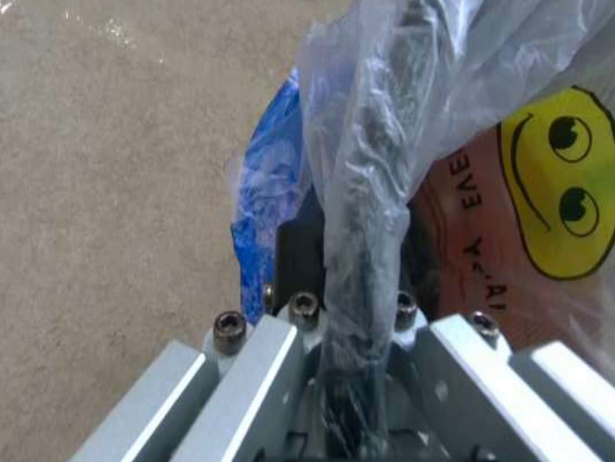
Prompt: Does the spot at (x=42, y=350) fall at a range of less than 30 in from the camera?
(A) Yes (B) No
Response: A

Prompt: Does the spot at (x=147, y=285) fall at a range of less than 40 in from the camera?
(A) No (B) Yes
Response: B

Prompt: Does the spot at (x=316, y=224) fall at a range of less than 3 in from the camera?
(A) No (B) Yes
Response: A

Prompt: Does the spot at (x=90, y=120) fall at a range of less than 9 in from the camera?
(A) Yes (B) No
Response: B

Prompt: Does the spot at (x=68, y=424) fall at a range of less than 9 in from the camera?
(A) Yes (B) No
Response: B

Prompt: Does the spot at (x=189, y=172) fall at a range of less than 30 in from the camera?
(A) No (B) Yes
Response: B

